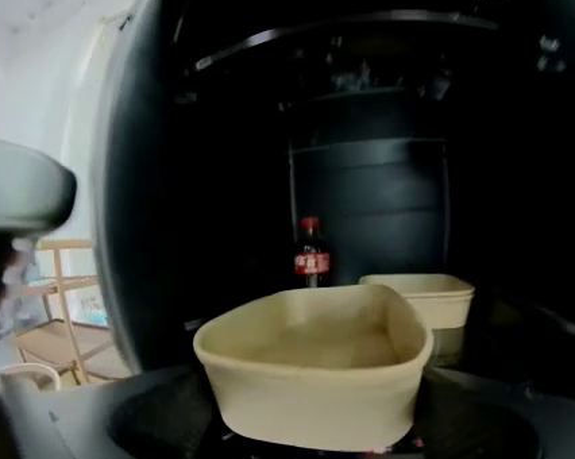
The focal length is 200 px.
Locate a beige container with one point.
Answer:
[315, 366]

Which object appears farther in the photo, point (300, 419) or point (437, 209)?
point (437, 209)

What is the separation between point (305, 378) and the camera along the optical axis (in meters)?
0.050

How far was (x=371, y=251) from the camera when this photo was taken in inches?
13.47

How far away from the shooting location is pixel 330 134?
363mm

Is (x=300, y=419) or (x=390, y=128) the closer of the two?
(x=300, y=419)

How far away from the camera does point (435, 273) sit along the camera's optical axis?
30.2cm

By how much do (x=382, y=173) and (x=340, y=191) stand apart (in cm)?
7.9

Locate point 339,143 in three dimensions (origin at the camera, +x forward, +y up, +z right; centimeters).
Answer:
(35.7, 15.7, 9.0)

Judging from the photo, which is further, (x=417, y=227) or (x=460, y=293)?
(x=417, y=227)

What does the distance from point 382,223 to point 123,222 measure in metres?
0.348

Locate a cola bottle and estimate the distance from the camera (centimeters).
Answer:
(309,258), 30.7 centimeters

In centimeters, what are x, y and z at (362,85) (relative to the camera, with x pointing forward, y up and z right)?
(33.4, 27.0, 12.8)

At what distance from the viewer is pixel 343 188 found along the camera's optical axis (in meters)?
0.357

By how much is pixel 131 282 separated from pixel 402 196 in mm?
376

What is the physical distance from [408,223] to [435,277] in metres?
0.105

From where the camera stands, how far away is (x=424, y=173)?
0.307 meters

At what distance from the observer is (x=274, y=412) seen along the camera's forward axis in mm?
53

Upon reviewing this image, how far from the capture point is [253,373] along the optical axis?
0.178 feet
